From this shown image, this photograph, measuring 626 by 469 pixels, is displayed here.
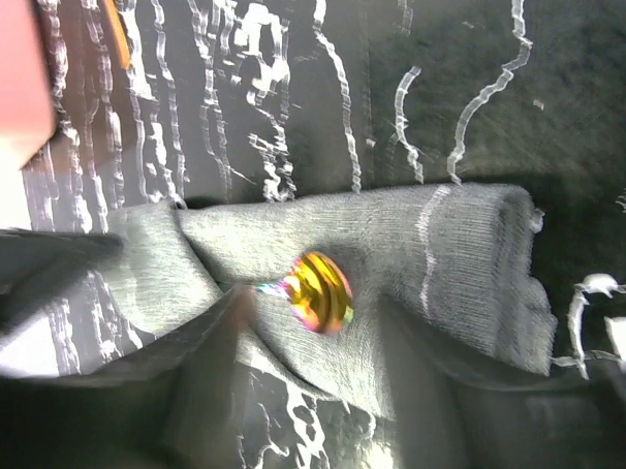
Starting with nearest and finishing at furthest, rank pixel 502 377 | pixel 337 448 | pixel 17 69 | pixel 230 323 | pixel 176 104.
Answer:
1. pixel 502 377
2. pixel 230 323
3. pixel 337 448
4. pixel 176 104
5. pixel 17 69

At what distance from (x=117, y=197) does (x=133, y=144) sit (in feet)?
0.20

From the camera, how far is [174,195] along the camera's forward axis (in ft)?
0.91

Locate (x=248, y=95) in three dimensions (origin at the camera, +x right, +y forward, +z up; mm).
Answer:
(-33, 210, 72)

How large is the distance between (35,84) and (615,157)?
0.48 m

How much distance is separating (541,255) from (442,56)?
0.243ft

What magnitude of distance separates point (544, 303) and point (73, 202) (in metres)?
0.45

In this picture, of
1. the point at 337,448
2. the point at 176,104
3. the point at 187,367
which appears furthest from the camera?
the point at 176,104

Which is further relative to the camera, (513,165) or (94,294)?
(94,294)

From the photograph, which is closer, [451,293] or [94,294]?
[451,293]

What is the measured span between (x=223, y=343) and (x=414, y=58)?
119 millimetres

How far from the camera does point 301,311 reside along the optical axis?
15.0cm

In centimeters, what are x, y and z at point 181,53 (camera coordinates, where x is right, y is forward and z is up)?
(-8.0, 24.6, 11.0)

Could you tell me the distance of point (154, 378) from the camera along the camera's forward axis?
0.07 m

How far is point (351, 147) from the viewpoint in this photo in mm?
171

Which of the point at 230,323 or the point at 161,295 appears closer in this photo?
the point at 230,323

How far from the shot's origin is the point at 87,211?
1.319ft

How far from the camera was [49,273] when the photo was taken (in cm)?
22.8

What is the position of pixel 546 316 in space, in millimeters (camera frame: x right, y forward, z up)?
(72, 124, -25)

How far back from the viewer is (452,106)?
0.14m

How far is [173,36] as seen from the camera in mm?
250

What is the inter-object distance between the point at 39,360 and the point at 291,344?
0.66 m

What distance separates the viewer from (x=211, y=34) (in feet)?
0.73
